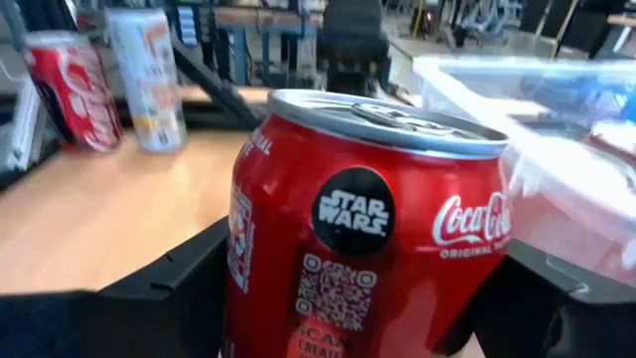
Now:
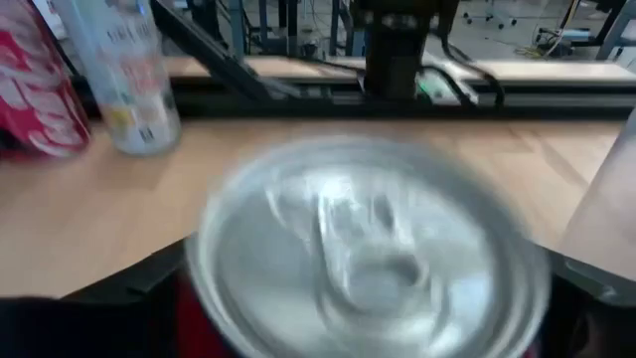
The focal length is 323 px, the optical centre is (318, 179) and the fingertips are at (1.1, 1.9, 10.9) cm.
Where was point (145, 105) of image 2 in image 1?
[164, 118]
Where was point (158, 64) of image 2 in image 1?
[175, 91]
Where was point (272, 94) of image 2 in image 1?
[254, 116]
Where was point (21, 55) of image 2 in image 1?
[88, 81]
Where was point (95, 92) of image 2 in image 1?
[131, 108]
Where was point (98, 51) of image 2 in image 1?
[137, 80]
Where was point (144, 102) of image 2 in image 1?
[163, 116]
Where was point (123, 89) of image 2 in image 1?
[150, 105]
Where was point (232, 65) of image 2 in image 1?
[226, 93]
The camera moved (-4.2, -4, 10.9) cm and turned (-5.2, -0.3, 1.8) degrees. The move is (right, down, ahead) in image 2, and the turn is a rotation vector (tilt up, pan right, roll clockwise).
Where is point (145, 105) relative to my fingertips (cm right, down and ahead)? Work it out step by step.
In image 1: (164, 118)
Lens distortion: small, but there's too little parallax to triangulate reliably
Depth ≈ 25.0 cm
Right of the camera = (x − centre x) × depth / focal length = (145 − 318) × 25.0 / 323 = -13.4 cm
Down from the camera = (y − centre y) × depth / focal length = (105 − 179) × 25.0 / 323 = -5.7 cm
Offset = (right, down, depth) − fingertips = (-13.4, -5.7, 25.0) − (1.1, 1.9, 10.9) = (-14.5, -7.6, 14.1) cm
Would the fingertips close on that exact spot? no
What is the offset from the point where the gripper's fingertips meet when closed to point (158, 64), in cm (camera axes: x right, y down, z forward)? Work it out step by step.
In image 1: (175, 91)
Lens distortion: small, but there's too little parallax to triangulate reliably
Depth ≈ 24.6 cm
Right of the camera ≈ -12.3 cm
Down from the camera ≈ -8.9 cm
Offset = (right, down, depth) − fingertips = (-12.3, -8.9, 24.6) − (1.1, 1.9, 10.9) = (-13.4, -10.8, 13.7) cm
Would the fingertips close on that exact spot? no
